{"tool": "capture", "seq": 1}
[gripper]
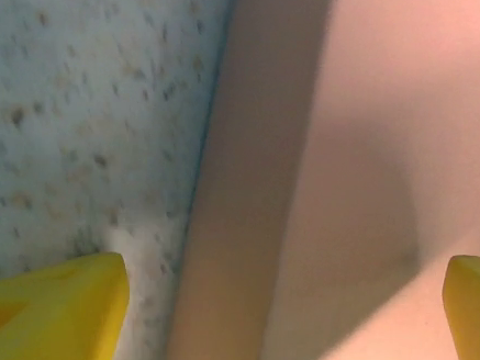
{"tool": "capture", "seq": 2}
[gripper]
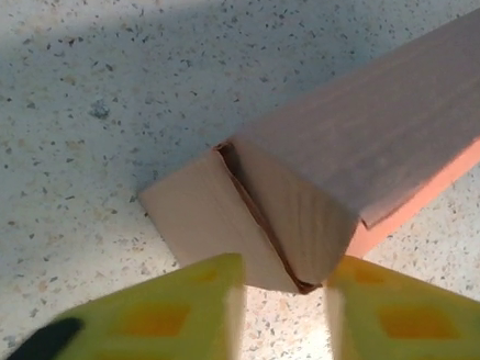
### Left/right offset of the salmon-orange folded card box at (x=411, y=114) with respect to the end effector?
That's 3.1cm to the right.

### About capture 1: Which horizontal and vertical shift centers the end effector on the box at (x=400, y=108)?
About 2.3cm to the right and 3.6cm up.

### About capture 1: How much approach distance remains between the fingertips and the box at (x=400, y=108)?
Estimated 1.0cm.

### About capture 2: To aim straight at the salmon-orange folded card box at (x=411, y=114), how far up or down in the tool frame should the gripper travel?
Target offset 2.6cm up.

